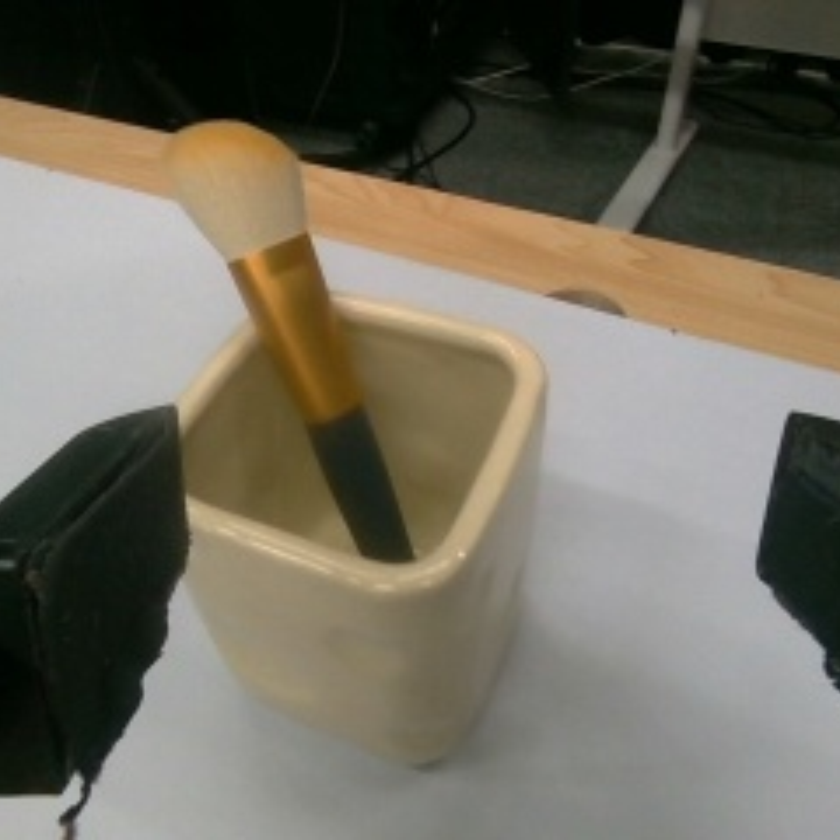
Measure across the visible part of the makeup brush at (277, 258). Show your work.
Real span ≈ 9.6 cm
Opposite edges: (208, 124), (387, 469)
Span in the image = √((387 - 208)² + (469 - 124)²) = 389 px
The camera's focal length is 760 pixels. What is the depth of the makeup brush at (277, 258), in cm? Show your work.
Depth = focal length · real span / span in the image = 760 · 9.6 / 389 = 18.8 cm
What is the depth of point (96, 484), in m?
0.075
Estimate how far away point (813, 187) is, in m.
1.534
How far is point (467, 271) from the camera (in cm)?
42.4
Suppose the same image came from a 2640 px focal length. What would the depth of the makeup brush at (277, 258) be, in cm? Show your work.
Depth = focal length · real span / span in the image = 2640 · 9.6 / 389 = 65.2 cm
